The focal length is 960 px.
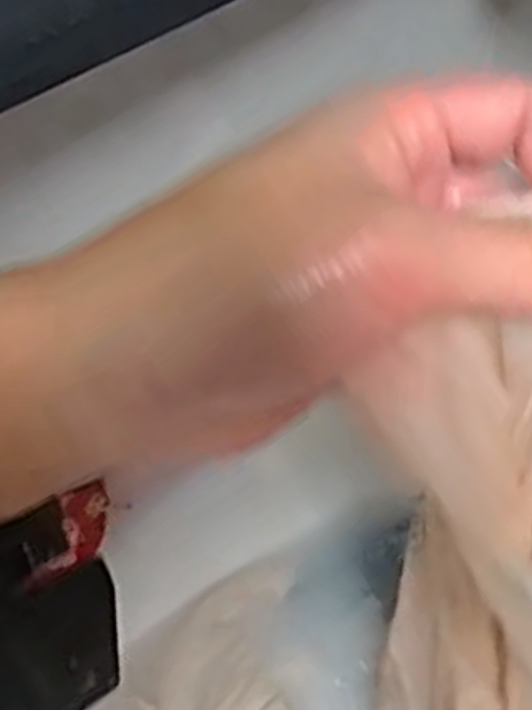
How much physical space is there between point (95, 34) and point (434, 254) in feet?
0.662

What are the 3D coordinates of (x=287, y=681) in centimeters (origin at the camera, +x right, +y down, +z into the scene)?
(1.4, 18.2, 59.0)

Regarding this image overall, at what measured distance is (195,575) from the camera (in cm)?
59.9

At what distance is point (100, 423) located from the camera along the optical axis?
189mm

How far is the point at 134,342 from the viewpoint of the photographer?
0.570 feet

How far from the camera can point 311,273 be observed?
170 mm

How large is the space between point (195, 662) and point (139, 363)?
0.452 meters

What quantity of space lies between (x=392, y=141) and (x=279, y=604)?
46.3cm

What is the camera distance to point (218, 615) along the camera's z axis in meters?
0.607

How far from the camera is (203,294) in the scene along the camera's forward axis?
0.171 meters

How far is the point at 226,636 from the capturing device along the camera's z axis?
23.68 inches

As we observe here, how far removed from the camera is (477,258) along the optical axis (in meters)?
0.173

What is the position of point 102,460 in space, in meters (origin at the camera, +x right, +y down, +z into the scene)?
(-0.032, 0.020, 0.201)

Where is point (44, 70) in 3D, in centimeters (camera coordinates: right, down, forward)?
(-7.6, -9.7, 32.2)

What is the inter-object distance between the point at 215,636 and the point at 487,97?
46.7 centimetres

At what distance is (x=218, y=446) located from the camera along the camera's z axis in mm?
195
